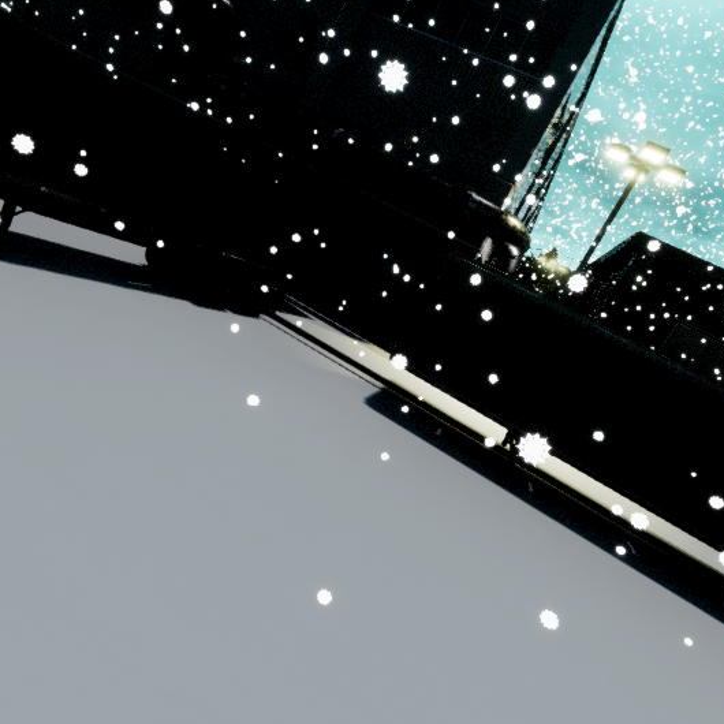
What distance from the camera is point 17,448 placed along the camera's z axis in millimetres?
3996

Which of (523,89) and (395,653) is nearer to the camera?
(395,653)

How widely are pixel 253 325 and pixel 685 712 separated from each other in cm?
1089

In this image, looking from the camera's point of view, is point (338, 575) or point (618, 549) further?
point (618, 549)

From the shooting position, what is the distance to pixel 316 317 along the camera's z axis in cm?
1629

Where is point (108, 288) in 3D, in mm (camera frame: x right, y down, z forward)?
(-5167, -1489, 9037)

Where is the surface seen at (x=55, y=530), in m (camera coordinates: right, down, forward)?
(-2.36, 1.30, 3.43)

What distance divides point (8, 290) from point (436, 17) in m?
16.7

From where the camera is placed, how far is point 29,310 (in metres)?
6.54

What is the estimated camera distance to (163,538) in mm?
3851

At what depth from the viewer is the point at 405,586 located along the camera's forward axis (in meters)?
4.83

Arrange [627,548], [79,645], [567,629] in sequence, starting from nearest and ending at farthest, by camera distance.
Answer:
[79,645], [567,629], [627,548]

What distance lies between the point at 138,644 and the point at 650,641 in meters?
7.08

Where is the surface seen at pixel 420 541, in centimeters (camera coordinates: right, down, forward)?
(78, 240, 584)

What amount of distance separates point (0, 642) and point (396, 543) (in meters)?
3.94

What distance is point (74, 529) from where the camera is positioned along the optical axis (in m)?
3.52

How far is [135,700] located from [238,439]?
3.52 m

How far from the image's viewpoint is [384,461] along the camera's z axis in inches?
305

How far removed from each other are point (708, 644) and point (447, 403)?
784 centimetres

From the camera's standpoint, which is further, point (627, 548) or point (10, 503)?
point (627, 548)

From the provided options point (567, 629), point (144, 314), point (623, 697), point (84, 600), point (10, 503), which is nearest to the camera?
point (84, 600)

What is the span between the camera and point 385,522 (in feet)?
19.2

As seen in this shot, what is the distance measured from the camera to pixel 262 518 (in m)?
4.73
